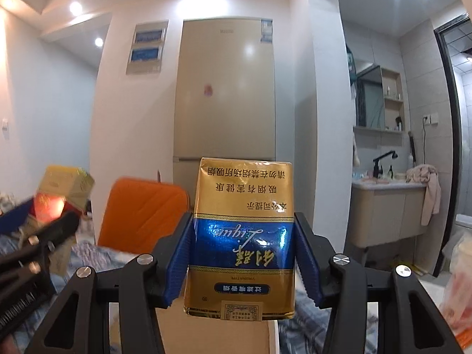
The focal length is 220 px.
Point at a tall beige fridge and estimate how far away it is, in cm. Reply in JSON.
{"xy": [225, 103], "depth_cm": 108.0}
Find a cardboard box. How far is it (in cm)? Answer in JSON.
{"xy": [203, 345], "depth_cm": 21.2}
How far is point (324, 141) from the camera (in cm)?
118.7
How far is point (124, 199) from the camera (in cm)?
60.0
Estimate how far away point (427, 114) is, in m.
1.417
